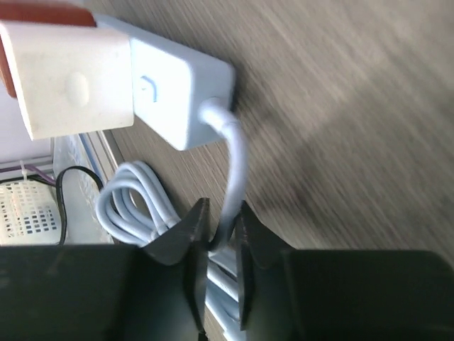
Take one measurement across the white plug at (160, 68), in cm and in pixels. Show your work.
Physical span: about 4.6 cm
Edge pixels: (141, 119), (171, 41)
Span in pixels = sqrt((171 - 141)^2 + (119 - 41)^2) = 84 px
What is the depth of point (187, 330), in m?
0.080
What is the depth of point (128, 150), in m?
0.268
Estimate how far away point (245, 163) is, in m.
0.116
